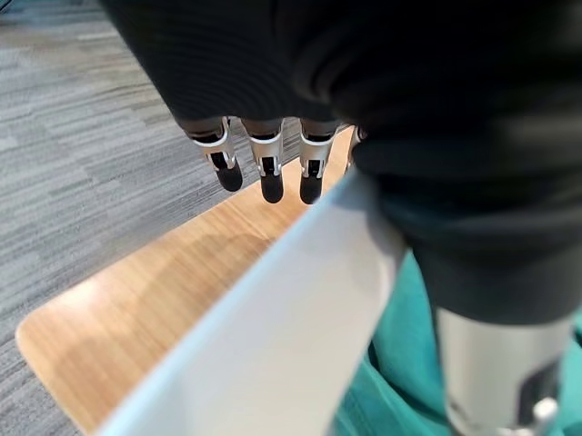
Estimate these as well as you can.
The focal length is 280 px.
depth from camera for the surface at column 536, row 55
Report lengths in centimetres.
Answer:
~4.4 centimetres.
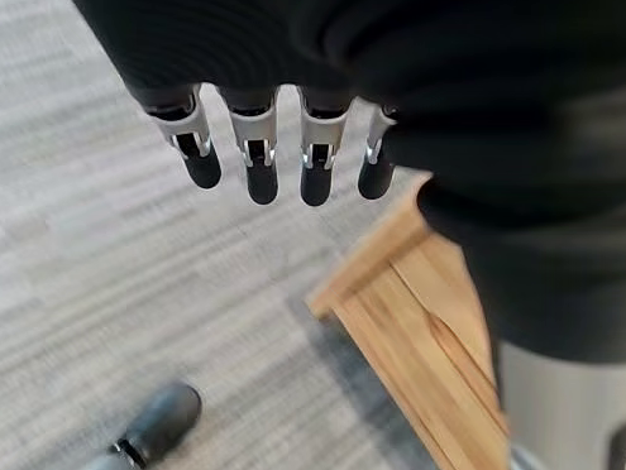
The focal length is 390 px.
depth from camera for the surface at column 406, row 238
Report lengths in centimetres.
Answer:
~44.4 centimetres.
